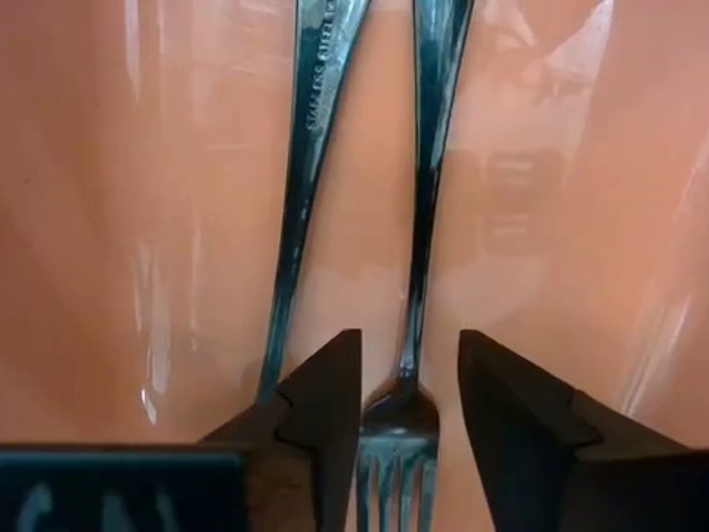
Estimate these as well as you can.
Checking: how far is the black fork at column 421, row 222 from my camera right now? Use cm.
12.2 cm
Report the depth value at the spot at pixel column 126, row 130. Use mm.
111 mm
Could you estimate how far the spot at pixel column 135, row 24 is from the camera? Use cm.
10.4 cm
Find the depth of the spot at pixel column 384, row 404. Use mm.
140 mm
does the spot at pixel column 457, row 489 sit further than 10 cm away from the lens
yes
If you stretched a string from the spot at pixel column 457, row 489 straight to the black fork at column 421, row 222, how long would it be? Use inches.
3.6 in
